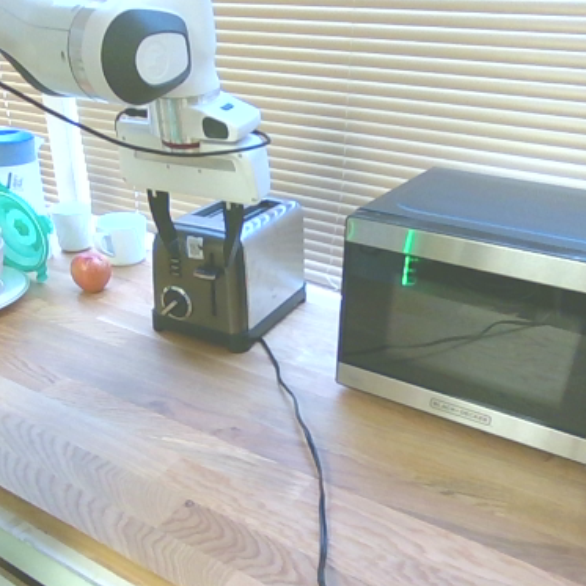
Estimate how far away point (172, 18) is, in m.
0.591
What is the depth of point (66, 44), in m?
0.584
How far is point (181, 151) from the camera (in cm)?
73.5
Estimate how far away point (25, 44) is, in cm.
61.0
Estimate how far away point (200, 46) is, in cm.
64.6
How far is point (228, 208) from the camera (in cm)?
75.9
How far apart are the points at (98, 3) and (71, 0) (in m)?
0.040
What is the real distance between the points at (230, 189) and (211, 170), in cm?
3.1
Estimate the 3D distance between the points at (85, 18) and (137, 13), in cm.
4.8
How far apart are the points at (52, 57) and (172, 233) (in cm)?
26.5
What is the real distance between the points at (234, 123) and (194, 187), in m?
0.112
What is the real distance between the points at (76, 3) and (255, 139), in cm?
21.9
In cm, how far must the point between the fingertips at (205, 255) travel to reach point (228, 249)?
5.1
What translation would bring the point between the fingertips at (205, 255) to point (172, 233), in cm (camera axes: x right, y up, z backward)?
-4.2, 2.7, 1.2
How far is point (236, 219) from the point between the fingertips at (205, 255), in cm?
9.0
